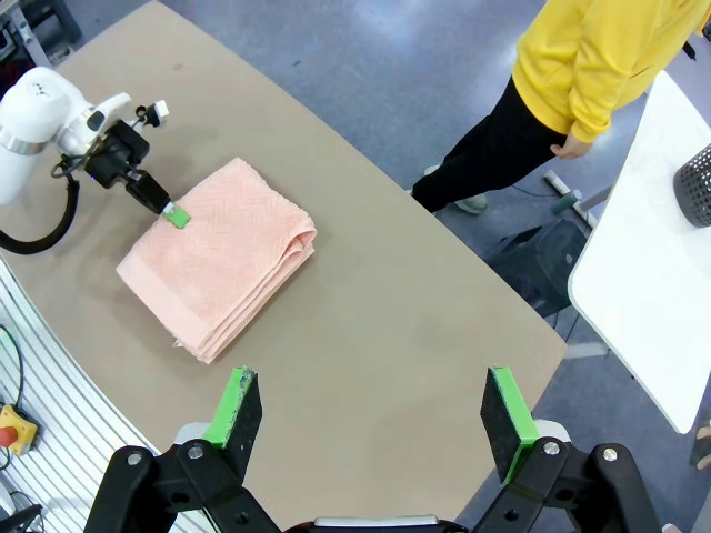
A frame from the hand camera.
- camera range to the spot at <391, 143> (centimetres): 173.5
- Euclidean distance the spot at <391, 143> to the spot at <413, 491> (centimetres): 148.5
- depth diff the spot at <306, 62> - the spot at <84, 432> (centimetres): 114.5
- depth to the spot at <413, 491> (centimetres): 58.7
